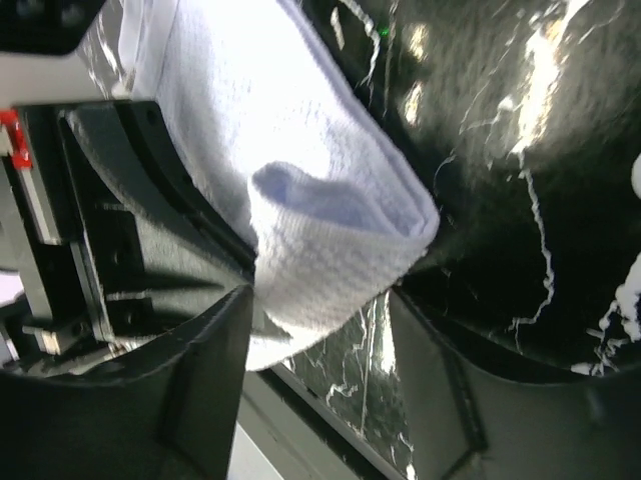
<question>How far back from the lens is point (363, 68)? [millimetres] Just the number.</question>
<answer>123</answer>
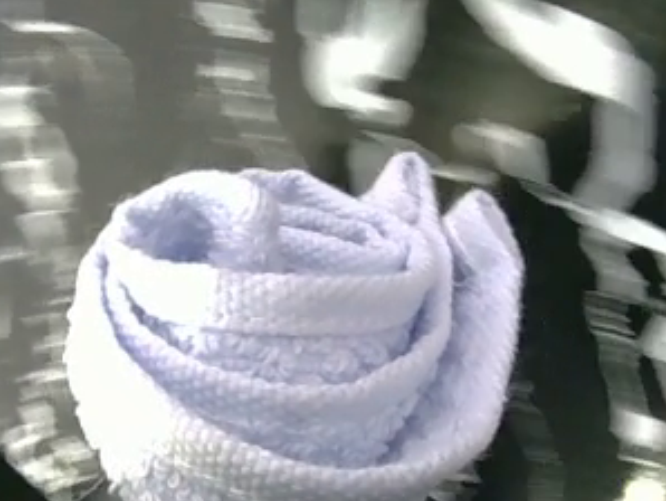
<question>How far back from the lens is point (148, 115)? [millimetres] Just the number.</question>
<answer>233</answer>
